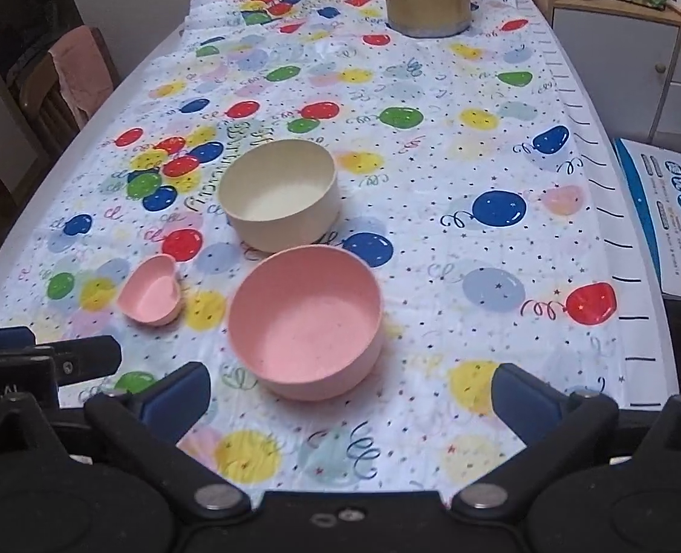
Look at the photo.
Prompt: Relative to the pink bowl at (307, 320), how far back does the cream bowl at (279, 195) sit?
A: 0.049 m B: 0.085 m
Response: B

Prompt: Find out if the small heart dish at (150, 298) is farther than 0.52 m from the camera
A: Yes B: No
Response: B

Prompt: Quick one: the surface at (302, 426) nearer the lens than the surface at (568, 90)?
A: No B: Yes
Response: B

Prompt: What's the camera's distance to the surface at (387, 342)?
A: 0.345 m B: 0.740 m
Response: A

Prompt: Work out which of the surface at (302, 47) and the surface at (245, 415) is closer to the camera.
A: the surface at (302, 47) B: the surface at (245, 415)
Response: B

